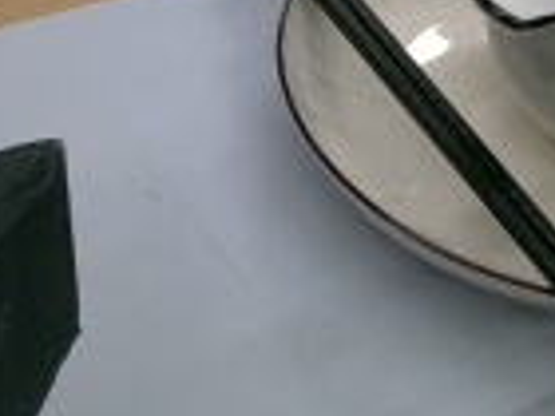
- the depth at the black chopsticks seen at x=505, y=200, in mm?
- about 213 mm
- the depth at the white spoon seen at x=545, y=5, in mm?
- about 185 mm
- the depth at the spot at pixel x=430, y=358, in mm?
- about 227 mm
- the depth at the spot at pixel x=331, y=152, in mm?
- about 250 mm
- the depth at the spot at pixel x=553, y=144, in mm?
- about 268 mm
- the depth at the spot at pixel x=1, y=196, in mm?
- about 83 mm
